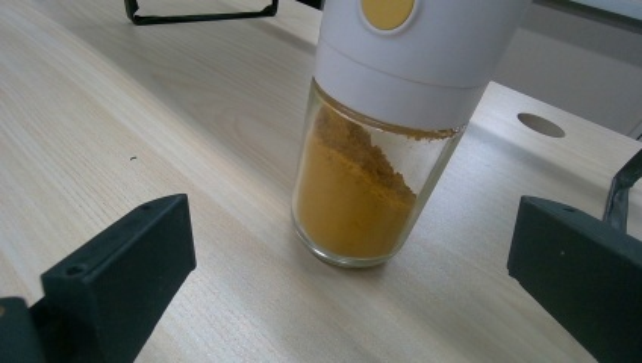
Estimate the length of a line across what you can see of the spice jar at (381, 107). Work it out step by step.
Real size ≈ 4.9 cm
Endpoints: (315, 74), (454, 144)
Size in the image = √((454 − 315)² + (144 − 74)²) = 156 px
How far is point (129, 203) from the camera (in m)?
0.148
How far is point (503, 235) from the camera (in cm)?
18.3
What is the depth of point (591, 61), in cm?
115.3
